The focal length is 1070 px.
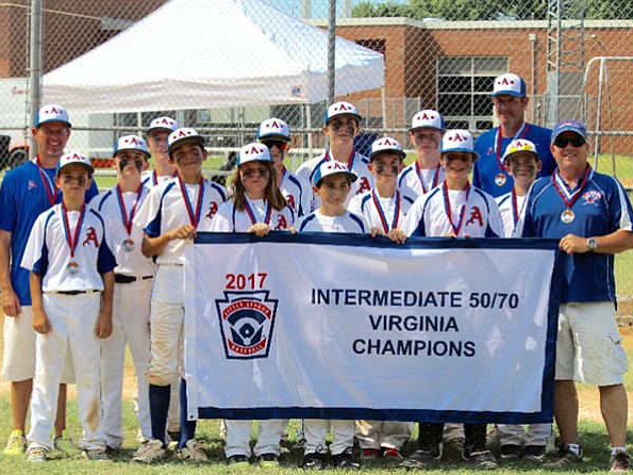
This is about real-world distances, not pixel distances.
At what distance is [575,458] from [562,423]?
250 mm

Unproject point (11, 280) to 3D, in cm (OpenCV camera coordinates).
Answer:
(-212, 30, 742)

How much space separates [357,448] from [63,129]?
3088 mm

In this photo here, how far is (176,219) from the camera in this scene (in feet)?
23.6

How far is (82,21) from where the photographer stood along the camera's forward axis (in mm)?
36716

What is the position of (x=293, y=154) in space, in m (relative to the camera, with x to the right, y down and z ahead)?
(-0.38, -1.35, 17.56)

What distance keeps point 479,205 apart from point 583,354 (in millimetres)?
1194

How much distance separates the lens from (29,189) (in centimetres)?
746

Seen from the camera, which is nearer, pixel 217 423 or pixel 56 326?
pixel 56 326

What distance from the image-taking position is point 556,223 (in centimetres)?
711

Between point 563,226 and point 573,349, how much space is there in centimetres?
84

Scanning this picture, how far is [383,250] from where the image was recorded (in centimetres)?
719

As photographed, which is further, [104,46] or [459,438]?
[104,46]

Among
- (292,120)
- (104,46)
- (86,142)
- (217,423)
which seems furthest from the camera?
(86,142)

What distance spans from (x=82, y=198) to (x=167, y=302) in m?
0.91

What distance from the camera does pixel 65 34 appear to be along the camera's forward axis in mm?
35587

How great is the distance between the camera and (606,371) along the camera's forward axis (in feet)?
23.0

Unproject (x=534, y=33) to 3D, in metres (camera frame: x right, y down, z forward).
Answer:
(7.23, -6.76, 35.69)

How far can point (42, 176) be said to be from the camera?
7.52 meters

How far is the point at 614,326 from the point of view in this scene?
7.12m

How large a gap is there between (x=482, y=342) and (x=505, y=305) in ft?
0.97

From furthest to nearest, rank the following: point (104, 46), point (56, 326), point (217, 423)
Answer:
point (104, 46)
point (217, 423)
point (56, 326)

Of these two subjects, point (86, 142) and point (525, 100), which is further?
point (86, 142)
